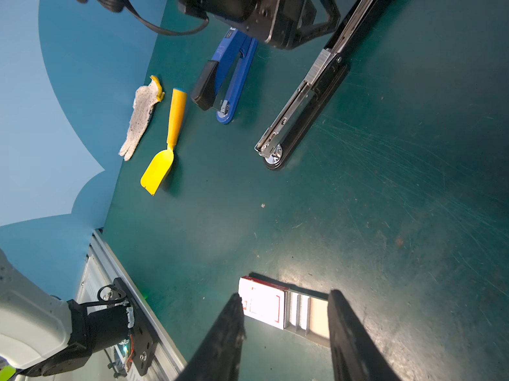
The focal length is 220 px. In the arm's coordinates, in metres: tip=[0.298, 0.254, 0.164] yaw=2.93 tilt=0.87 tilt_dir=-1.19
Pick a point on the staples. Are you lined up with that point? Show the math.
Staples: at (304, 313)
Where the gripper would land if it went straight down: (363, 262)
Error right in the picture ≈ -0.067 m
Error up in the picture ≈ -0.055 m
Picture right, in the arm's axes = (cos(yaw), sin(yaw)) = (cos(2.93), sin(2.93)) = (-0.978, 0.210)
Picture up, in the arm's axes = (-sin(yaw), cos(yaw)) = (-0.210, -0.978)
Move = error right · picture right + error up · picture up = -0.067 · (-0.978, 0.210) + (-0.055) · (-0.210, -0.978) = (0.077, 0.040) m
Goal = tip + move = (0.298, 0.254) + (0.077, 0.040) = (0.375, 0.294) m
Distance to move = √(0.077² + 0.040²) = 0.087 m
Lined up (within 0.02 m)? 0.087 ≥ 0.02, so no
